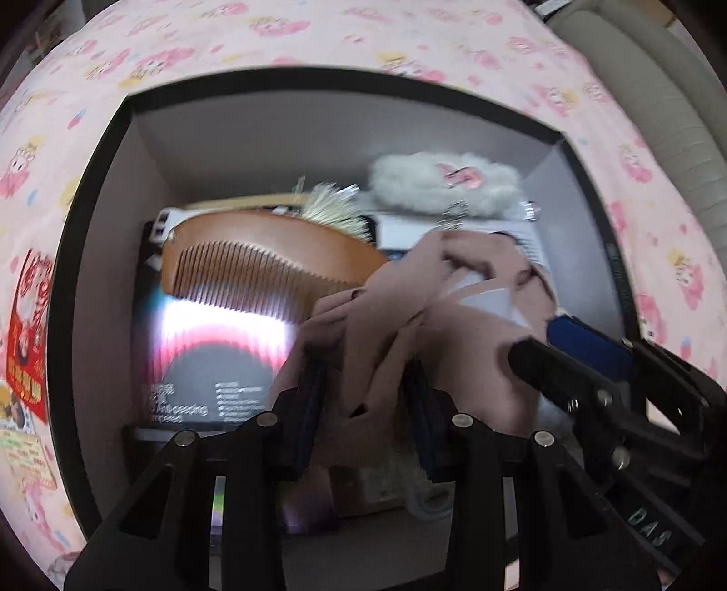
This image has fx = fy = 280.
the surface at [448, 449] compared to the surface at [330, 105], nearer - the surface at [448, 449]
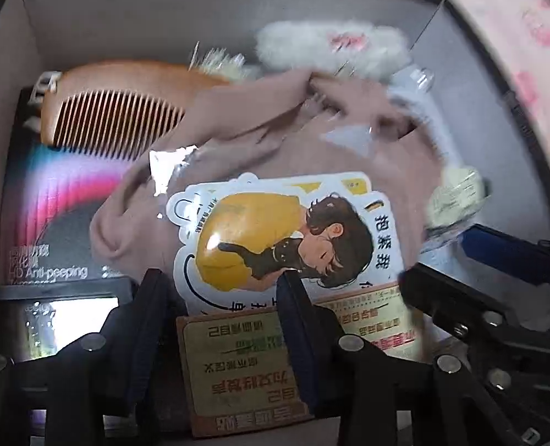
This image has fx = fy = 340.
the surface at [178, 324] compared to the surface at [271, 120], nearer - the surface at [178, 324]
